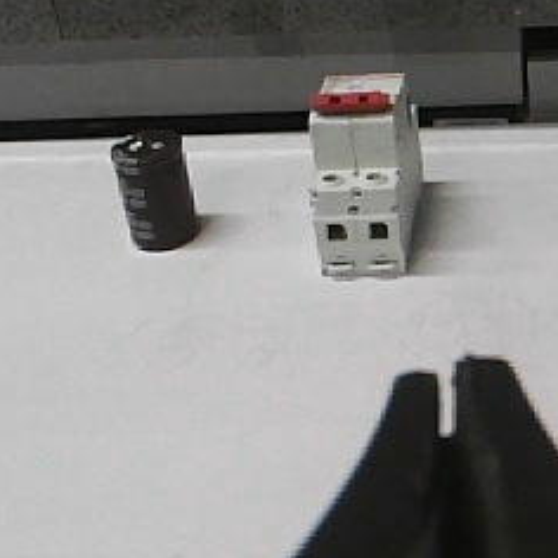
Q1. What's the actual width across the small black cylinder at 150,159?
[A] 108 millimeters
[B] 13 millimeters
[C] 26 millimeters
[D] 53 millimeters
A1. C

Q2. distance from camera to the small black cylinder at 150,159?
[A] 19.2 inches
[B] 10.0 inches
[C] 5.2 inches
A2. A

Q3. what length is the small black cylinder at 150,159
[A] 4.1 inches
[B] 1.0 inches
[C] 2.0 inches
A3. C

